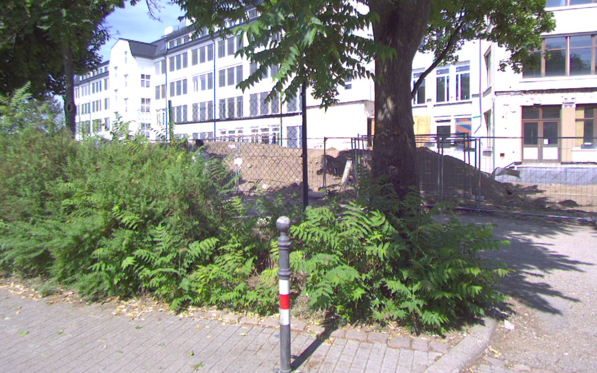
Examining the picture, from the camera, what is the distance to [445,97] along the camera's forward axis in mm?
43281

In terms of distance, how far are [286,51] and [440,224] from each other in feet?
23.4

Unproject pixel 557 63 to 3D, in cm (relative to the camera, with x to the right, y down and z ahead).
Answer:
(2071, -950, 3453)

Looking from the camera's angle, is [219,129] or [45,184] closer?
[45,184]

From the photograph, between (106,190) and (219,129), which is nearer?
(106,190)

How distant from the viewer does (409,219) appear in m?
10.3

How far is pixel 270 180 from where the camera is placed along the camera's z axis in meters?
16.2

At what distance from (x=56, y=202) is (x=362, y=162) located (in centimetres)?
361

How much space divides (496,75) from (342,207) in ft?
89.9

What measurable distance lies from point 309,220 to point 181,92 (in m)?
58.3

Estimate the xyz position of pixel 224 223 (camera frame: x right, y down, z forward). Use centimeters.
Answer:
(-160, 76, 908)

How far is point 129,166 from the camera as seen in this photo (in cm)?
517

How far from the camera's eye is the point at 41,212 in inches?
194

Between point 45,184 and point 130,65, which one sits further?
point 130,65

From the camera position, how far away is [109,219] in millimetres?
4473

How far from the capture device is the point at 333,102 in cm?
367

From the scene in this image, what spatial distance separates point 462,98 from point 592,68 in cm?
876

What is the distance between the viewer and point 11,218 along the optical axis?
4848 millimetres

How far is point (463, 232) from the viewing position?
8.82 m

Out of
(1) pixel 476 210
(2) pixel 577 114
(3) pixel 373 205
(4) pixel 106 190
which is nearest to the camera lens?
(3) pixel 373 205

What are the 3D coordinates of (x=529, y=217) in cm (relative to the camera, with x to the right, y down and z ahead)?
(566, 72, 1082)

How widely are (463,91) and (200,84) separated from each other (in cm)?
3594

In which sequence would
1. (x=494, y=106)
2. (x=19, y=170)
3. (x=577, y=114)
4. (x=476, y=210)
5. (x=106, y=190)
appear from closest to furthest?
(x=106, y=190) → (x=19, y=170) → (x=476, y=210) → (x=577, y=114) → (x=494, y=106)
